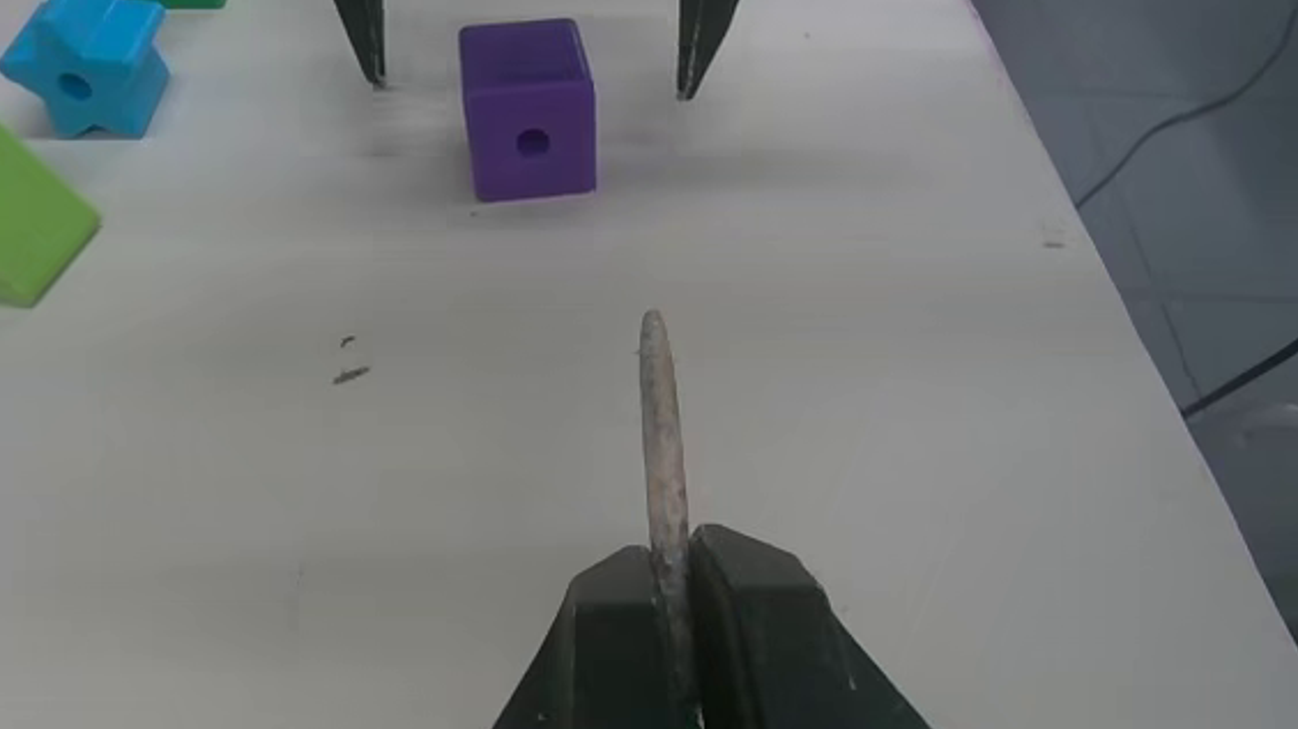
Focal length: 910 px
Input: How far off is the purple block at x=525, y=72 from whoever took this picture? (in centimeters)
Output: 19.6
Input: Can you estimate how wide the purple block at x=525, y=72 actually is? (in centimeters)
Output: 2.8
Input: Give an estimate of the distance between the purple block at x=525, y=72 and the blue block at x=84, y=51. (in centimeters)
Output: 10.9
